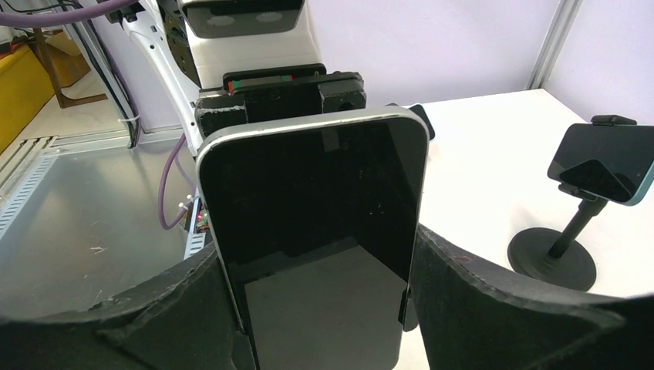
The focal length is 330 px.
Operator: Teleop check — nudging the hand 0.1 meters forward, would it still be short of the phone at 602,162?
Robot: Yes.
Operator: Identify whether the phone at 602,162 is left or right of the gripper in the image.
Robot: Right.
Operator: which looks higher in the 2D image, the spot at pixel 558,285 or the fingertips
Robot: The fingertips.
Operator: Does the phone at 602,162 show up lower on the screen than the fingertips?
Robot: No.
